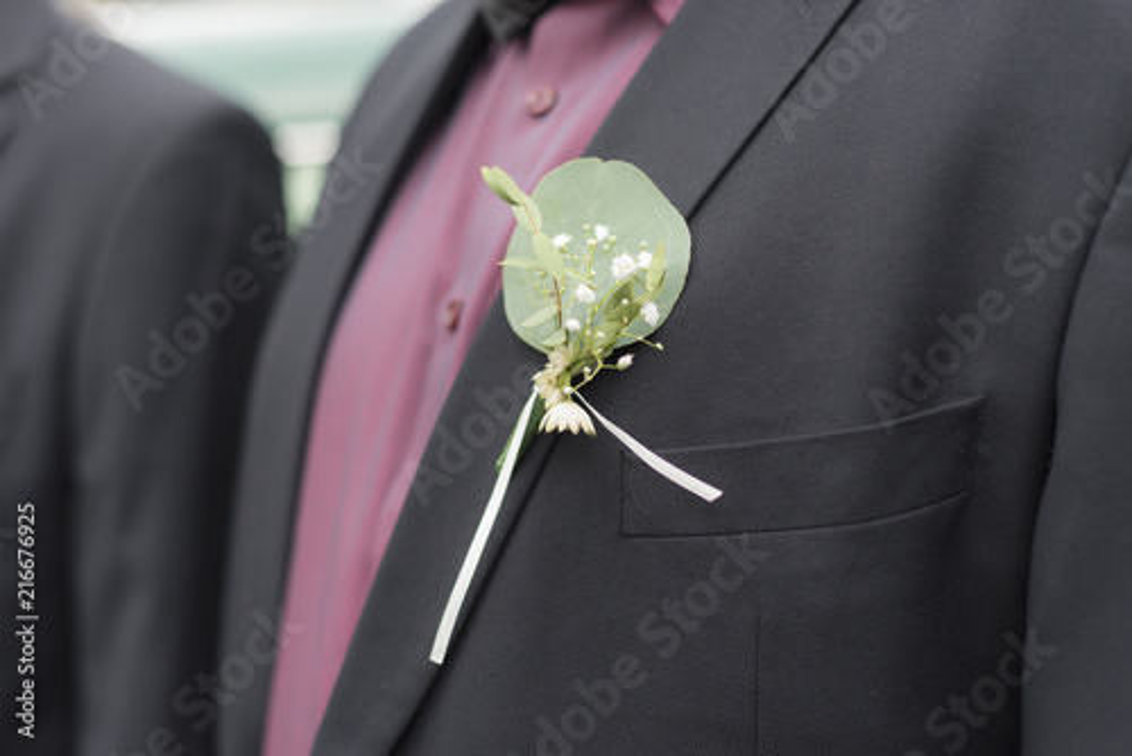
**What's the depth of the boutonniere in this frame? Give it in millimeters. Tell me briefly.**
547mm, roughly.

**Depth of the green eucalyptus leaf near (623,220) from the viewer? Give it in millimeters. Tell me briefly.**
Estimated at 546mm.

**Tell me the distance between the camera and the jacket breast pocket. Give it in millimeters. Tell me briefly.**
I'd estimate 533mm.

**What's the camera's distance to pixel (766,173)? Give it in millimeters. Tell me briefly.**
About 539mm from the camera.

**distance from the boutonniere near (580,308) to the jacket breast pocket near (807,476)? Give it in millimeters. Tell me briefly.**
Somewhere around 82mm.

**Guess how far pixel (816,184) is from the lens. Give it in millimeters. Tell me briefly.**
About 538mm.

